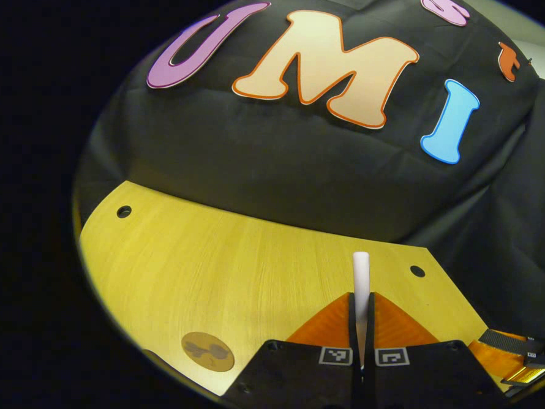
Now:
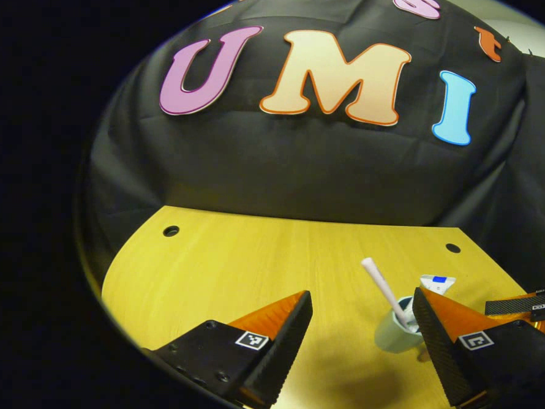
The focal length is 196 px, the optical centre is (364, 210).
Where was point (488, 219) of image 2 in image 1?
[457, 243]
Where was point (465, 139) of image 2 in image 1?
[454, 158]
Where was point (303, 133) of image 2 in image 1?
[273, 122]
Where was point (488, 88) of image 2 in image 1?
[492, 106]
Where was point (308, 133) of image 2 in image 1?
[278, 124]
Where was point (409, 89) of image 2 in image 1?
[406, 92]
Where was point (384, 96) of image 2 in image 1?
[375, 94]
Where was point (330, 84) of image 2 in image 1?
[317, 72]
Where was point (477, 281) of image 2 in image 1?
[438, 312]
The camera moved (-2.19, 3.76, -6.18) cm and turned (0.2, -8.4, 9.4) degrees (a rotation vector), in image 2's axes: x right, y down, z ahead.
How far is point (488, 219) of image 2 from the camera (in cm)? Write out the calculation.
In image 1: (457, 243)
Lens distortion: too large to triangulate
Depth: about 76.9 cm
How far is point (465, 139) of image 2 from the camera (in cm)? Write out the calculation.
In image 1: (454, 158)
Lens distortion: too large to triangulate
Depth: about 60.1 cm
